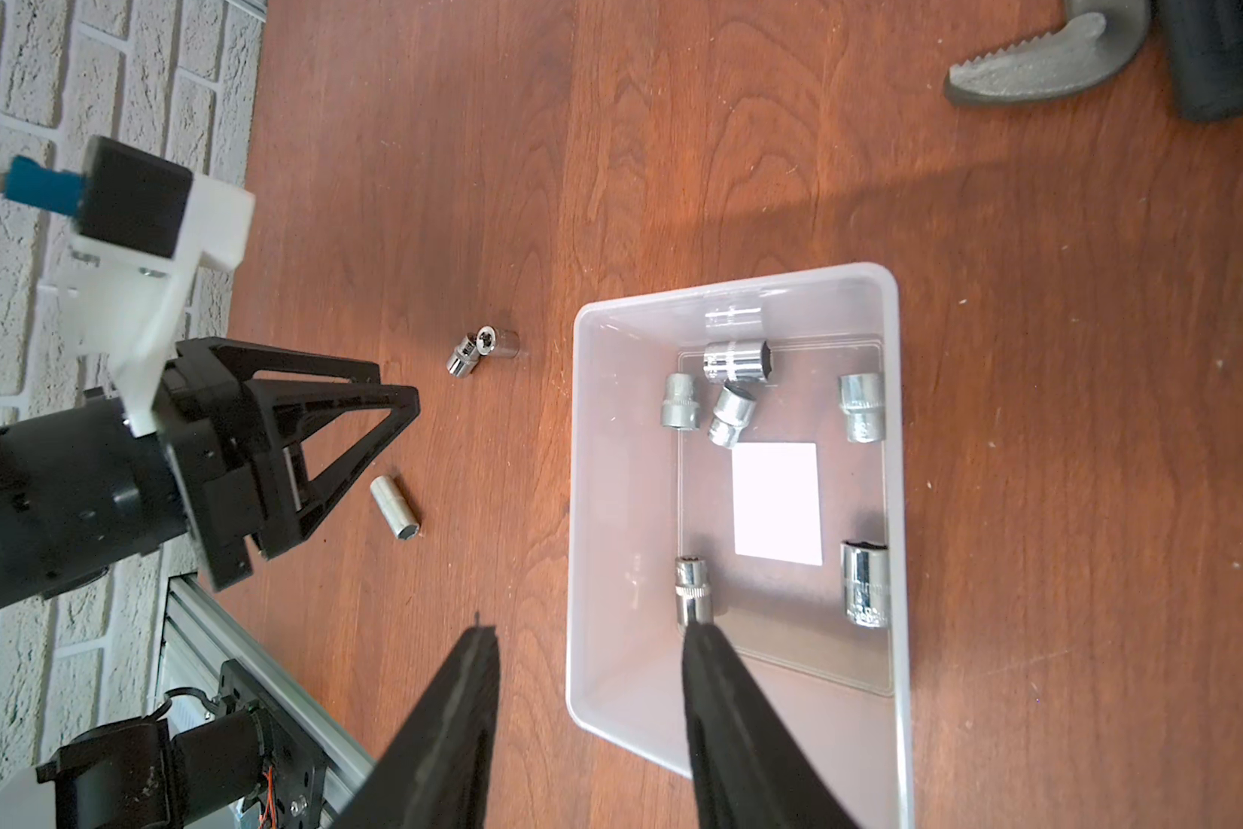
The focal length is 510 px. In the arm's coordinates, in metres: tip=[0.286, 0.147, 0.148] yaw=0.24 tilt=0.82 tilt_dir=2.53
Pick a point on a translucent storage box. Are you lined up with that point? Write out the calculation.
Translucent storage box: pixel (650, 476)
Where the gripper would land if it went straight down: (793, 538)
Offset right in the image ≈ -0.057 m
Offset up in the image ≈ 0.022 m
Image right, in the arm's axes = (cos(yaw), sin(yaw)) = (cos(0.24), sin(0.24)) = (0.971, 0.238)
Image up, in the arm's axes = (-sin(yaw), cos(yaw)) = (-0.238, 0.971)
Move = offset right × image right + offset up × image up = -0.057 × (0.971, 0.238) + 0.022 × (-0.238, 0.971) = (-0.061, 0.008) m
Target = tip + move = (0.286, 0.147) + (-0.061, 0.008) = (0.225, 0.155) m
Length of the move = √((-0.061)² + 0.008²) = 0.062 m
Lined up (within 0.02 m)? 0.062 ≥ 0.02, so no
